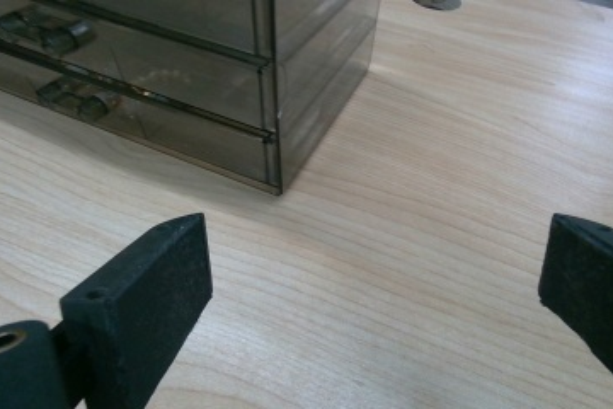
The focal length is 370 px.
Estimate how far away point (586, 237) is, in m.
0.077
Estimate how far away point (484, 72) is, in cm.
27.5
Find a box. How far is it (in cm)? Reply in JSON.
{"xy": [196, 77], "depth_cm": 14.7}
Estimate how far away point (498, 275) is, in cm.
16.7
